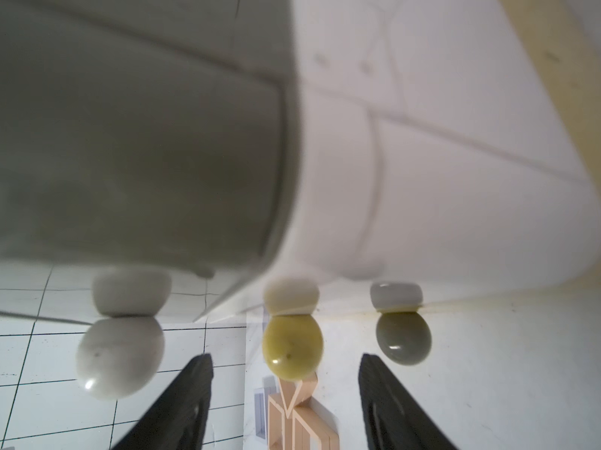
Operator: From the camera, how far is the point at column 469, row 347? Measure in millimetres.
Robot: The camera is 150 millimetres from the point at column 469, row 347.
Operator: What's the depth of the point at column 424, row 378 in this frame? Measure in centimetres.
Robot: 17.3 centimetres from the camera.
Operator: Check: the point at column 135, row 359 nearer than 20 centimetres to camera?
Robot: yep
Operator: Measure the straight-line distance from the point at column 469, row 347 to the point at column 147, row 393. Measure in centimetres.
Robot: Best guess: 62.5 centimetres.
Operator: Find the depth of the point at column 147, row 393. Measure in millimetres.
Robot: Roughly 521 millimetres from the viewpoint.
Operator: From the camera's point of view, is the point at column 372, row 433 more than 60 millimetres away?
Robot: yep
